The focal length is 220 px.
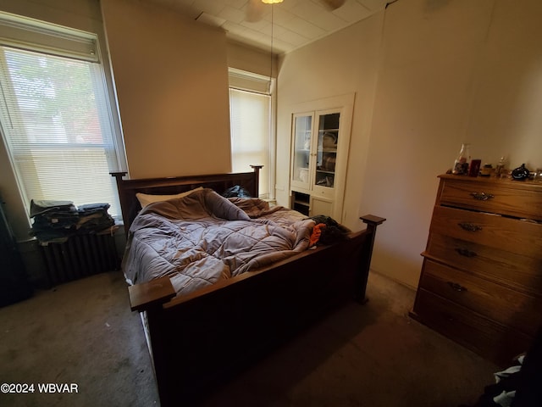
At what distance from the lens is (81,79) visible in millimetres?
2207

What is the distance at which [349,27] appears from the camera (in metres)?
2.44

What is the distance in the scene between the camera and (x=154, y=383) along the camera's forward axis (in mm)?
1322

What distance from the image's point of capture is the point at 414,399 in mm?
1260

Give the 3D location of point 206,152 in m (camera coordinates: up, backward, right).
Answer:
(0.67, -2.83, -0.85)

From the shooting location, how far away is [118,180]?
7.19ft

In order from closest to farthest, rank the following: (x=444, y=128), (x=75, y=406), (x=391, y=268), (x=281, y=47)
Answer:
1. (x=75, y=406)
2. (x=444, y=128)
3. (x=391, y=268)
4. (x=281, y=47)

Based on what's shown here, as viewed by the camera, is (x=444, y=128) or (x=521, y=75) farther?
(x=444, y=128)

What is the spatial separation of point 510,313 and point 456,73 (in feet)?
5.96

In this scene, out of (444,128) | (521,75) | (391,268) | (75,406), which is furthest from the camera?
(391,268)

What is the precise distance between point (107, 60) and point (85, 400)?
2.86m

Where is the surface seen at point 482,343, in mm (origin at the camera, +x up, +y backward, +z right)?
(-987, -1524, 1489)

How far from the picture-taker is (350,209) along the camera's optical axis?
2.77 metres

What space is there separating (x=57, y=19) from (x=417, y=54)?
3275 mm

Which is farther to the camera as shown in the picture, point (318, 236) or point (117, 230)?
point (117, 230)

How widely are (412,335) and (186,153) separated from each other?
9.43 ft

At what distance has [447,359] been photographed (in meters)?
1.50

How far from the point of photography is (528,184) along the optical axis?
4.09 ft

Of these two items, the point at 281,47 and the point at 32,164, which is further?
the point at 281,47

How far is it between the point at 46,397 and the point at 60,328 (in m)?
0.60

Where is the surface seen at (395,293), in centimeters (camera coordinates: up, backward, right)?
(-91, -218, 126)

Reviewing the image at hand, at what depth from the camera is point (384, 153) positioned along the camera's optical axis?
7.61 feet

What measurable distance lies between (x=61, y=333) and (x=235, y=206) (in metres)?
1.67
